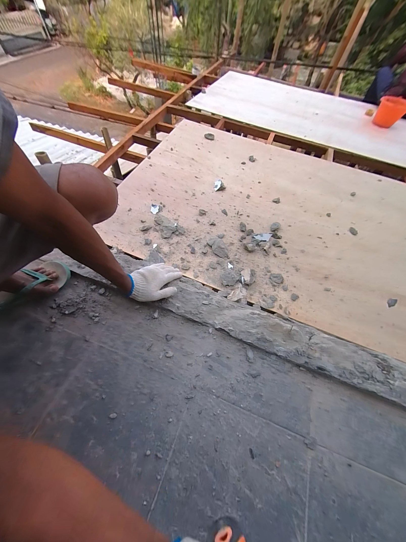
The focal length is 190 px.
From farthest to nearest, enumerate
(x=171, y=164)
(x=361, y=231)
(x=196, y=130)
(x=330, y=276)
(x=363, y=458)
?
(x=196, y=130), (x=171, y=164), (x=361, y=231), (x=330, y=276), (x=363, y=458)

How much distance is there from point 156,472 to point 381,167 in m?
1.877

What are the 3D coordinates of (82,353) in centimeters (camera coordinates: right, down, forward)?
(-32.9, 22.5, 51.0)

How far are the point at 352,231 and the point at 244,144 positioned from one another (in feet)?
2.795

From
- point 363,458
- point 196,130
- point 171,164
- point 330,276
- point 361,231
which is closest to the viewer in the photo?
point 363,458

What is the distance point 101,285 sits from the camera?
1.996 ft

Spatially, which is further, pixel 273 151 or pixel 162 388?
pixel 273 151

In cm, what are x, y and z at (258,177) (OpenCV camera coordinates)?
(32.7, -55.0, 110.0)

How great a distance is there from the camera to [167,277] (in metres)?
0.580

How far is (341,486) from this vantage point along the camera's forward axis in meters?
0.395

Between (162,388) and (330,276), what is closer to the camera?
(162,388)

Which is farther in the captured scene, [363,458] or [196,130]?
[196,130]

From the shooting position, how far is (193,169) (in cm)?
112.0

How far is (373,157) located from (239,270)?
4.319 ft

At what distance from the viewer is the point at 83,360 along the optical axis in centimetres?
50.1

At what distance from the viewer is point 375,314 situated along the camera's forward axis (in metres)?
0.715

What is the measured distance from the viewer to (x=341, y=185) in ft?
3.553

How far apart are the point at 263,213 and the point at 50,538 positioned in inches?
42.40

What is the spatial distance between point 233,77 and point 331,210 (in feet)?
5.477

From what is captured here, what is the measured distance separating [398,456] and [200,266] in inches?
29.43

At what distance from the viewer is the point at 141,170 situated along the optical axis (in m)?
1.080

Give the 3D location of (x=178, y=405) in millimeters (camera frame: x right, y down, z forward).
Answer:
(-60, 332, 461)

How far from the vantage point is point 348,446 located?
433 mm
